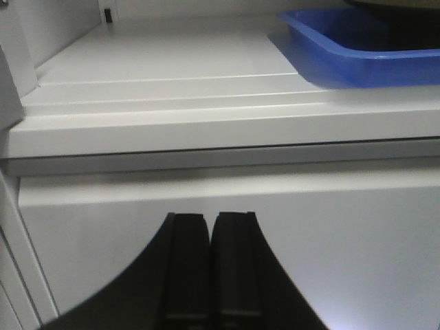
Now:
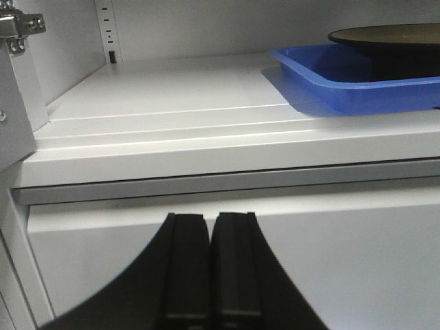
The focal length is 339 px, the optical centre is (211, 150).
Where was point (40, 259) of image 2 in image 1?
[32, 232]
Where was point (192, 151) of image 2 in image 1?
[192, 124]
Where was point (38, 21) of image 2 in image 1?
out of view
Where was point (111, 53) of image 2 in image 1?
[106, 11]
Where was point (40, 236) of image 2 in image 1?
[33, 210]
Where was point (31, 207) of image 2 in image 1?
[22, 179]
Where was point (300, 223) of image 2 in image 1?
[304, 201]
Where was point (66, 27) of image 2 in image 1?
out of view
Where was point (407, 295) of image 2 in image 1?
[408, 275]
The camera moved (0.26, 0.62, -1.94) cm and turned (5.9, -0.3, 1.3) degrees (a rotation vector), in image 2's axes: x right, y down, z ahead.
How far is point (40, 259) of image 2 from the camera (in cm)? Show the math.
In image 1: (32, 232)
Lens distortion: small
With the camera's turn undone = (32, 232) rotated by (-5.9, 0.3, -1.3) degrees = (31, 274)
Parallax in y = 274 - 259 = 15 px
Pixels from centre = 274 - 150 = 124 px
Depth = (focal length * move down - pixels from centre * move ahead) / parallax = (339 * 0.62 - 124 * (-1.94)) / 15 = (210.18 - (-240.56)) / 15 = 450.74 / 15 = 30.0 cm
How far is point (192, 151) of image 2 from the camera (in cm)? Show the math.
In image 1: (192, 124)
Lens distortion: small
With the camera's turn undone = (192, 124) rotated by (-5.9, 0.3, -1.3) degrees = (194, 159)
Parallax in y = 159 - 151 = 8 px, too small to triangulate
Estimated depth ≈ 26.9 cm
